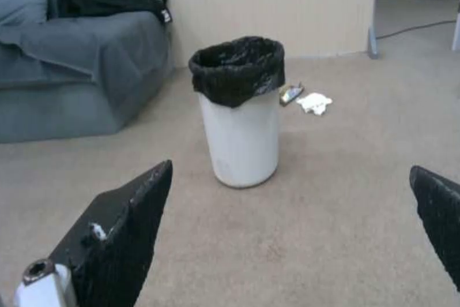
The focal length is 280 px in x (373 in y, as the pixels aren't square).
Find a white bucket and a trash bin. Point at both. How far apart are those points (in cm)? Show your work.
White bucket: at (242, 133), depth ~ 71.6 cm
Trash bin: at (238, 78), depth ~ 64.6 cm
Gap across the image ~ 8.6 cm
Depth gap = 71.6 - 64.6 = 7.0 cm
Straight-line distance = sqrt(gap across the image**2 + depth gap**2) = sqrt(8.6**2 + 7.0**2) = 11.1 cm
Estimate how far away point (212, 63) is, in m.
0.824
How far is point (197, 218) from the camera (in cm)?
70.3
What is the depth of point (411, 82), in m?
1.261
